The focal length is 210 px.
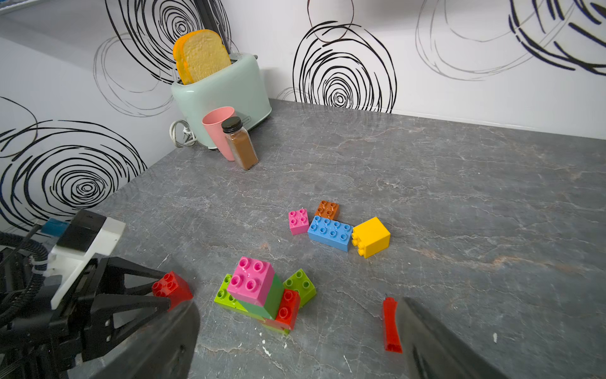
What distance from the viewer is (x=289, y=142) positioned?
1.772ft

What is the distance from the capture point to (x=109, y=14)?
51.9 cm

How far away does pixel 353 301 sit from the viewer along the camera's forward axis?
0.27 m

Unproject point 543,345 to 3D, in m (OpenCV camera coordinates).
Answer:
(0.241, 0.143, 0.207)

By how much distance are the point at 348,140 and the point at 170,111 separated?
570 mm

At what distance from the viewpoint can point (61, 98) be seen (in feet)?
1.62

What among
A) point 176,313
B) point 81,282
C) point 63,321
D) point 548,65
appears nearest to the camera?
point 176,313

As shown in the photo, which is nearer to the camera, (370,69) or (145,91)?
(370,69)

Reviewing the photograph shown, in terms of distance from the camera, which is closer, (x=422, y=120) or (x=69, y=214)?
(x=422, y=120)

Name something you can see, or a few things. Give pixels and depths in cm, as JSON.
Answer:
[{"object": "blue brick", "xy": [331, 231], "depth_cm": 31.4}]

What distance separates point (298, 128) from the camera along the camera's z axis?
578 mm

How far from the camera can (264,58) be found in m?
0.69

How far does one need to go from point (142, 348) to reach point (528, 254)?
1.274 ft

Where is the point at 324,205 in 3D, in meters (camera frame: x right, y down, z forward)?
(0.046, 0.027, 0.353)

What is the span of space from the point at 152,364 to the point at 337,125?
0.54m

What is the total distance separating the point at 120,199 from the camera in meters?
0.53

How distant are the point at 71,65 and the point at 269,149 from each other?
0.49 meters

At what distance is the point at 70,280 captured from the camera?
21.8 cm
